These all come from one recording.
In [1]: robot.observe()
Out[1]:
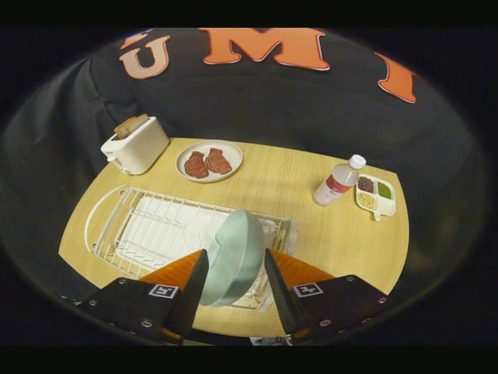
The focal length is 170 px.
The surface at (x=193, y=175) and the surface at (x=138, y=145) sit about 19.7 centimetres from each other.
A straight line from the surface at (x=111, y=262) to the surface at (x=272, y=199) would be 49.3 centimetres long.
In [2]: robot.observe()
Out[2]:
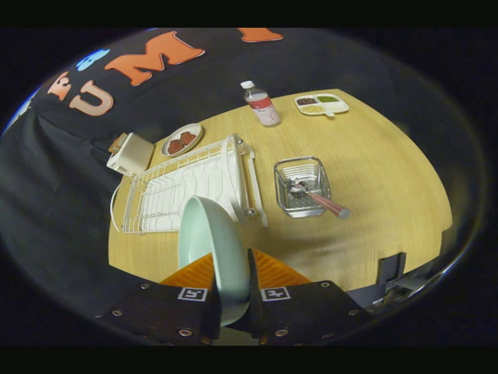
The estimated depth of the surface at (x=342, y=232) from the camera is 28.2 centimetres.
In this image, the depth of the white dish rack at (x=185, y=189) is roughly 46.6 centimetres.
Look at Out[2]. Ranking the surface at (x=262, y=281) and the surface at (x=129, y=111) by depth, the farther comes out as the surface at (x=129, y=111).
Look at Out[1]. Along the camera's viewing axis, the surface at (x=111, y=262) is 30.8 centimetres out.
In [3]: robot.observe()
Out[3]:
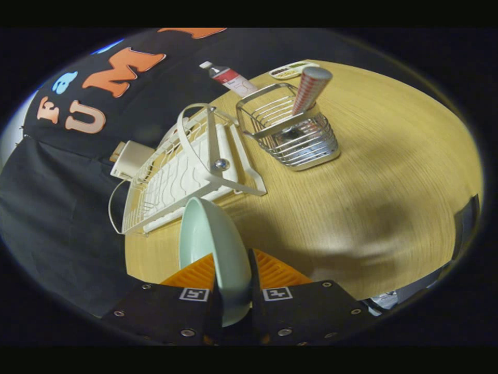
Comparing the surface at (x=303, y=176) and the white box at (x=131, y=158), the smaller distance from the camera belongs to the surface at (x=303, y=176).
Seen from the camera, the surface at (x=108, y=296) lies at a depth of 52.6 centimetres.
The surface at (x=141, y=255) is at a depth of 42.4 centimetres.
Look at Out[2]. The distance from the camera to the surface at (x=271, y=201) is 37.0 centimetres.
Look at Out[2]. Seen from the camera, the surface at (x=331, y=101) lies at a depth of 42.8 centimetres.
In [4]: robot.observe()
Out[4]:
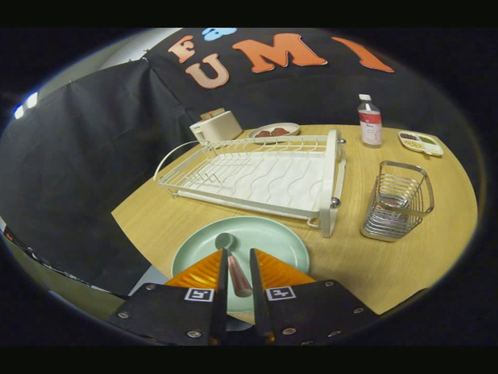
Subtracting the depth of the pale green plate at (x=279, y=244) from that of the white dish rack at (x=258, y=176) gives 17.7 centimetres.
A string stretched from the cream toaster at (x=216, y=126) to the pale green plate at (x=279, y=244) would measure 54.9 centimetres.
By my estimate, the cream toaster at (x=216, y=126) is 61.5 centimetres from the camera.
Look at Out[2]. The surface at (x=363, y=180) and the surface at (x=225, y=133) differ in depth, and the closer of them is the surface at (x=363, y=180).
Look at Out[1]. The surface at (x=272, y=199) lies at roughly 42.6 centimetres from the camera.
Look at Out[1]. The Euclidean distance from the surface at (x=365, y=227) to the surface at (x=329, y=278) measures 40.7 centimetres.
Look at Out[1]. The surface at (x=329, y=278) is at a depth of 8.7 centimetres.
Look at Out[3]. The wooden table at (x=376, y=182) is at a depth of 15.6 centimetres.
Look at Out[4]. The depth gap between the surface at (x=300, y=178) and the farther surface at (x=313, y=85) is 13.2 centimetres.
